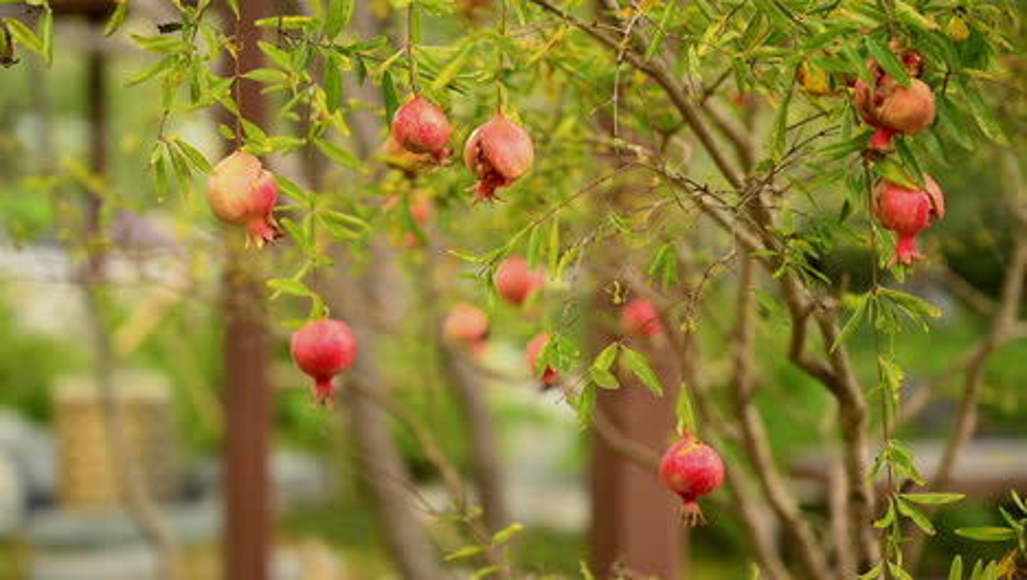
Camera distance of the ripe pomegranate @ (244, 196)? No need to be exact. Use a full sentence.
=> The photo places the ripe pomegranate @ (244, 196) at a depth of 1.6 m.
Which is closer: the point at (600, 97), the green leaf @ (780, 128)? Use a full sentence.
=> Between the point at (600, 97) and the green leaf @ (780, 128), the one more in the foreground is the green leaf @ (780, 128).
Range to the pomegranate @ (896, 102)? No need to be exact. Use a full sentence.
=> Looking through the camera, the pomegranate @ (896, 102) is about 1.5 m away.
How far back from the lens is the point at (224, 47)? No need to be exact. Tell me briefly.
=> The camera depth at the point at (224, 47) is 1.6 m.
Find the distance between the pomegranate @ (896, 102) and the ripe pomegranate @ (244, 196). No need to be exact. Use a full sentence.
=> As the crow flies, the pomegranate @ (896, 102) to the ripe pomegranate @ (244, 196) is 0.5 m.
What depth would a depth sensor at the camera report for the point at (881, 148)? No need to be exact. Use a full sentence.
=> The estimated depth of the point at (881, 148) from the camera is 1.6 m.
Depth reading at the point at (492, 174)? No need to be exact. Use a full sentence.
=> Relative to the camera, the point at (492, 174) sits at a depth of 1.6 m.
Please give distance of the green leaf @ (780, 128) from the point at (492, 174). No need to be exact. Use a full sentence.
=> The green leaf @ (780, 128) and the point at (492, 174) sit about 0.2 m from each other.
